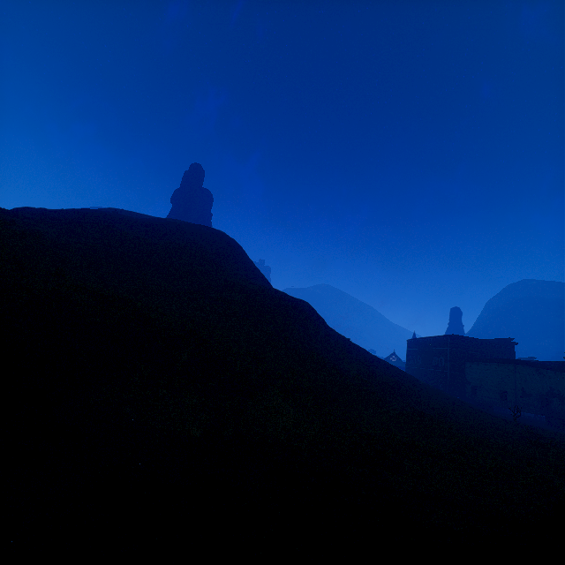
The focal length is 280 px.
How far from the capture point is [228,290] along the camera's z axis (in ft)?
98.4

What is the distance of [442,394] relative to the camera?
36.1 meters

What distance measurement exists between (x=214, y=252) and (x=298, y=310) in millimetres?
15545

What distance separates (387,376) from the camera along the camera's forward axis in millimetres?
33656

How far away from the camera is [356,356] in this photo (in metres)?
36.1

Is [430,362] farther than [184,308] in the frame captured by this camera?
Yes

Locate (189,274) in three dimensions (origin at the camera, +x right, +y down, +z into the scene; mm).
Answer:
(-9849, -887, 29875)

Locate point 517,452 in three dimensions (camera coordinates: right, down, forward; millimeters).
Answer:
(12590, 9094, 15117)

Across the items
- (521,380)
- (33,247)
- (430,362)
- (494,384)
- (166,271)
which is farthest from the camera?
(430,362)

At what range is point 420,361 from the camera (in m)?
58.9

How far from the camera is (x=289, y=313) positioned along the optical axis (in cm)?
2984

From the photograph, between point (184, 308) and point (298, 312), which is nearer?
point (184, 308)

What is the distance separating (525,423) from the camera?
3194 centimetres

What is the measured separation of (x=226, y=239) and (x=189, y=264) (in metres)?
15.9

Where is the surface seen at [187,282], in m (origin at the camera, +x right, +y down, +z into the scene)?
(-9.38, 0.04, 27.92)

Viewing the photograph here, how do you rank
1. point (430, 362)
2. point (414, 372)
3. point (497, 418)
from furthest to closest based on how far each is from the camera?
1. point (414, 372)
2. point (430, 362)
3. point (497, 418)

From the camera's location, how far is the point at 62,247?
2161cm

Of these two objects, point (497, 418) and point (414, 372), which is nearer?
point (497, 418)

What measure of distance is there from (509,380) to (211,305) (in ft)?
138

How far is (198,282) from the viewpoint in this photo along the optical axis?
1139 inches

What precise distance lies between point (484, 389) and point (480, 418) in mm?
17999

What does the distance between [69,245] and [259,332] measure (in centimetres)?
1698

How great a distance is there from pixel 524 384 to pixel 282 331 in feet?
119
